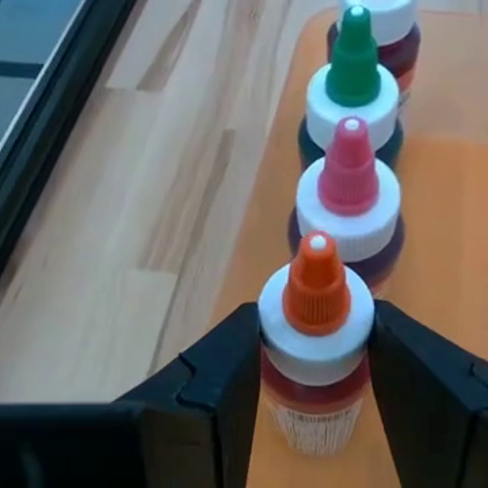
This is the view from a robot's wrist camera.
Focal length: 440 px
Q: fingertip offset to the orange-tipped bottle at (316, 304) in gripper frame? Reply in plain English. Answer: 0.2 cm to the left, 1.4 cm up and 1.6 cm back from the fingertips.
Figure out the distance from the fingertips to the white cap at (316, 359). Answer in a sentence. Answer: That's about 1.7 cm.
